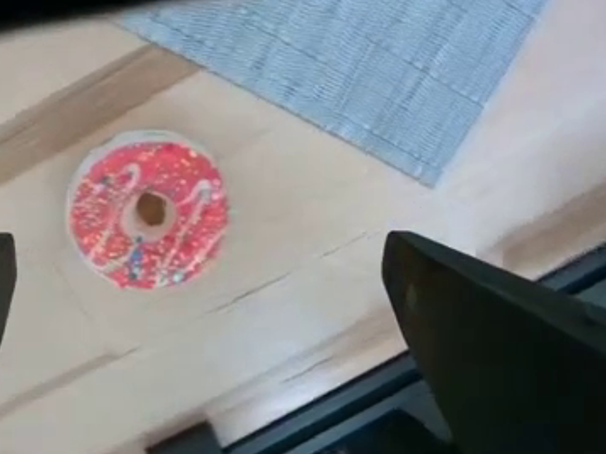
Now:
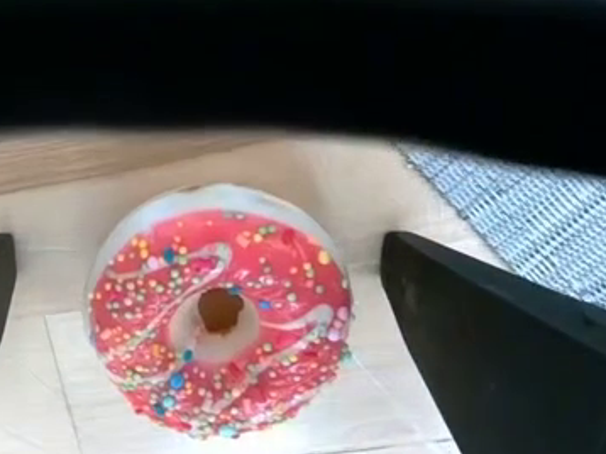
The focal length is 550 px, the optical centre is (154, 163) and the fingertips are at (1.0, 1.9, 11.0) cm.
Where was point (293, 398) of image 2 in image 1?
[208, 243]
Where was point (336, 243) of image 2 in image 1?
[199, 143]
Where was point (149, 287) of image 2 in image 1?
[99, 202]
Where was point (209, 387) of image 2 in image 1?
[156, 253]
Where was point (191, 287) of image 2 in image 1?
[124, 194]
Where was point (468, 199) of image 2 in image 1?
[280, 92]
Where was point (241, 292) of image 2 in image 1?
[155, 190]
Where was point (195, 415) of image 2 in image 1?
[154, 273]
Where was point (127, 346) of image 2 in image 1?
[100, 243]
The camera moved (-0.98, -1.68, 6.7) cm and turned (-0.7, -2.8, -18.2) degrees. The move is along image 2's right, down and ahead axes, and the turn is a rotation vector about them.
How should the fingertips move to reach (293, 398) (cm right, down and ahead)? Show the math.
Same point in image 1: (208, 243)
Lens distortion: small
Without the rotation = (208, 243) rotated by (0.7, 2.8, 18.2) degrees = (208, 254)
Shift in y = 254 - 398 = -144 px
Pixels from centre = 254 - 163 = 91 px
Depth = (focal length * move down - pixels from centre * move ahead) / shift = (550 * (-1.68) - 91 * 6.7) / (-144) = (-924 - 609.7) / (-144) = -1533.7 / (-144) = 10.7 cm
Right of the camera = (x - centre x) * depth / focal length = (293 - 154) * 10.7 / 550 = 2.7 cm
Down from the camera = (y - centre y) * depth / focal length = (398 - 163) * 10.7 / 550 = 4.6 cm
Offset = (right, down, depth) - fingertips = (2.7, 4.6, 10.7) - (1.0, 1.9, 11.0) = (1.7, 2.7, -0.3) cm
Would the fingertips close on that exact spot? no
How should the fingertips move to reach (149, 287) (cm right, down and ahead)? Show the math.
Same point in image 1: (99, 202)
Lens distortion: small
Without the rotation = (99, 202) rotated by (0.7, 2.8, 18.2) degrees = (117, 180)
Shift in y = 180 - 287 = -107 px
Pixels from centre = 180 - 163 = 17 px
Depth = (focal length * move down - pixels from centre * move ahead) / shift = (550 * (-1.68) - 17 * 6.7) / (-107) = (-924 - 113.9) / (-107) = -1037.9 / (-107) = 9.7 cm
Right of the camera = (x - centre x) * depth / focal length = (149 - 154) * 9.7 / 550 = -0.1 cm
Down from the camera = (y - centre y) * depth / focal length = (287 - 163) * 9.7 / 550 = 2.2 cm
Offset = (right, down, depth) - fingertips = (-0.1, 2.2, 9.7) - (1.0, 1.9, 11.0) = (-1.1, 0.3, -1.3) cm
Would the fingertips close on that exact spot? yes
